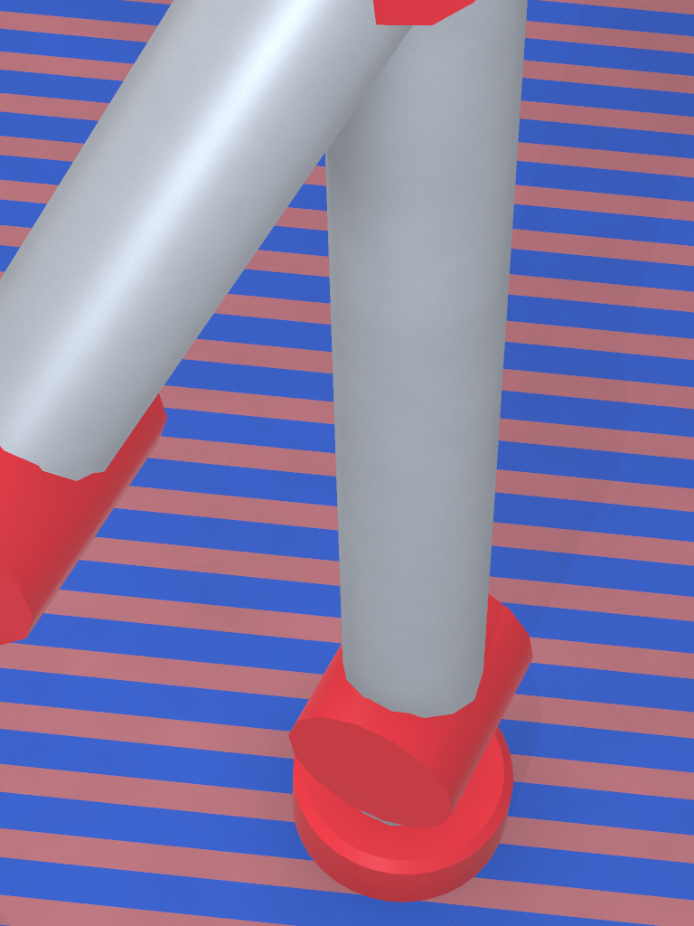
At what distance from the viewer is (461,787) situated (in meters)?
0.826

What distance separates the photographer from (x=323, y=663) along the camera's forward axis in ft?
3.169

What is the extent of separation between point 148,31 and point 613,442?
34.0 cm

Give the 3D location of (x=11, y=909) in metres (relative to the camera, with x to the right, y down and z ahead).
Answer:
(-0.134, 0.178, 0.899)

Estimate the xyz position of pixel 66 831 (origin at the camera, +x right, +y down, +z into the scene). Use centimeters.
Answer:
(-11.4, 15.0, 91.8)

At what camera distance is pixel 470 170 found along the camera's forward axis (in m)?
0.582

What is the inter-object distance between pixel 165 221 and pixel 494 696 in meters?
0.335

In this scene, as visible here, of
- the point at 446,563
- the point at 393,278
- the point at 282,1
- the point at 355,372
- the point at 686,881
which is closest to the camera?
the point at 282,1

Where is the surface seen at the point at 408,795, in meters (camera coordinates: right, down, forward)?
(0.023, 0.122, 0.831)

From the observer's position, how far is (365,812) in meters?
0.887

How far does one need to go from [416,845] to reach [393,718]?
3.71 inches

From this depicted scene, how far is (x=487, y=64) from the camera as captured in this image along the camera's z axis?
55.4 cm

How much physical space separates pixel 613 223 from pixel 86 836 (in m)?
0.407

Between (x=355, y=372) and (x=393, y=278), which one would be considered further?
(x=355, y=372)

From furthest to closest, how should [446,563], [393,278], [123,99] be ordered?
[446,563] → [393,278] → [123,99]

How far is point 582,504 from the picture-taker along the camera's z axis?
1016mm

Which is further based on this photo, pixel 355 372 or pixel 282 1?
pixel 355 372

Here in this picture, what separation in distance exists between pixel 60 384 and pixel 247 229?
6.5cm

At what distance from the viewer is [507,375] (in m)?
1.055

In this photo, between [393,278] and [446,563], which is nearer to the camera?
[393,278]

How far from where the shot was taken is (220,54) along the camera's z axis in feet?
1.735

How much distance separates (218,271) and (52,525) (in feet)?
0.278

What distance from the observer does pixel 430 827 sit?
88.6 centimetres
